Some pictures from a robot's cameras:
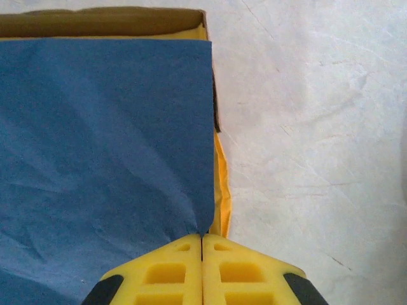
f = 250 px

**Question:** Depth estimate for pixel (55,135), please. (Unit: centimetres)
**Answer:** 15.3

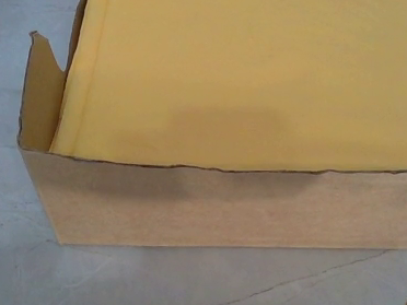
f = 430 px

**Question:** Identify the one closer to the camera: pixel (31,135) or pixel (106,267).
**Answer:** pixel (31,135)

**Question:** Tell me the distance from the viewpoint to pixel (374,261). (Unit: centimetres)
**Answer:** 16.3

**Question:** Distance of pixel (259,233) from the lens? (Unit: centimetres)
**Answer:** 15.0

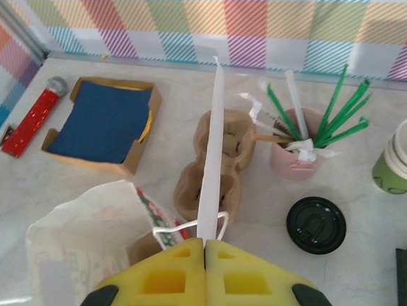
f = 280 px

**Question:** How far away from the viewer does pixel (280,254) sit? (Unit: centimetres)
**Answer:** 48.2

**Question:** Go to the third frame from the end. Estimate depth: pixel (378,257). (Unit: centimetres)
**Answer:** 18.7

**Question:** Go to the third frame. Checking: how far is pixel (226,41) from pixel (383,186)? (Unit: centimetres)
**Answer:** 43.8

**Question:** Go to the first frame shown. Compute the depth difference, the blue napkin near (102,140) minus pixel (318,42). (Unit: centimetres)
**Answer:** -3.4

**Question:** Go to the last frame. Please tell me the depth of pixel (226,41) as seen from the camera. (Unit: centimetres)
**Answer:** 64.8

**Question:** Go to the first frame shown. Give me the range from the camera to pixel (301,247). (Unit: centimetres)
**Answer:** 18.6

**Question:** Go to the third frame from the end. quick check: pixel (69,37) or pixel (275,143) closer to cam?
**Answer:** pixel (69,37)

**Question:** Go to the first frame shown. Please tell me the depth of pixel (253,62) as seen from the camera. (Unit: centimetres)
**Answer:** 18.3

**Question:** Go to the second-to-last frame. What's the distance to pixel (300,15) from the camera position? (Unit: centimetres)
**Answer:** 20.6

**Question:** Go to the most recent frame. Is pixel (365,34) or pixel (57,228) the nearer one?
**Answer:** pixel (57,228)

